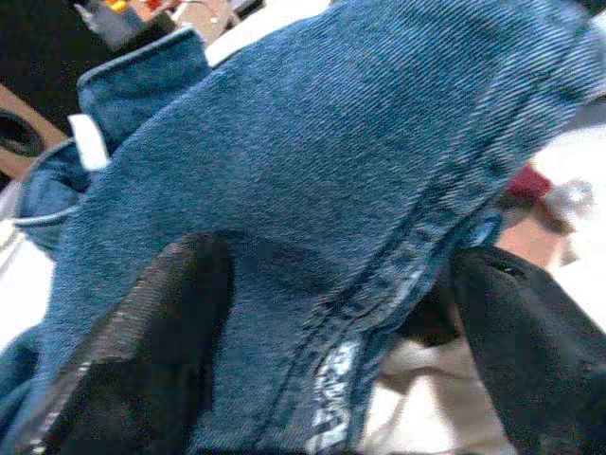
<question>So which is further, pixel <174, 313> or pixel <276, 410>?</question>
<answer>pixel <276, 410></answer>
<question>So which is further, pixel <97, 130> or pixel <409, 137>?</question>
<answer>pixel <97, 130></answer>
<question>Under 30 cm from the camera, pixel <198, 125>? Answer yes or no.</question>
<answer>yes</answer>
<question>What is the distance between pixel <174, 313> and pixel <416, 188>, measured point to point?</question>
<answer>5.8 cm</answer>
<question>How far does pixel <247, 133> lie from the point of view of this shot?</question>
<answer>9.8 cm</answer>
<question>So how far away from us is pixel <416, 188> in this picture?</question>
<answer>8.8 cm</answer>
